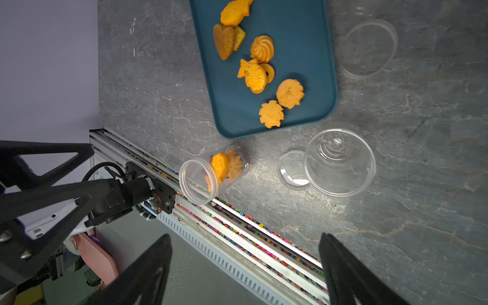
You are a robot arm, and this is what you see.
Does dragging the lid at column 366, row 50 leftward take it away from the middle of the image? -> no
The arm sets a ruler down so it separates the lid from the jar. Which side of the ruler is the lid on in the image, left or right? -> right
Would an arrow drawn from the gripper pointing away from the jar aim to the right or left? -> right
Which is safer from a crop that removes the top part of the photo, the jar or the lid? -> the jar
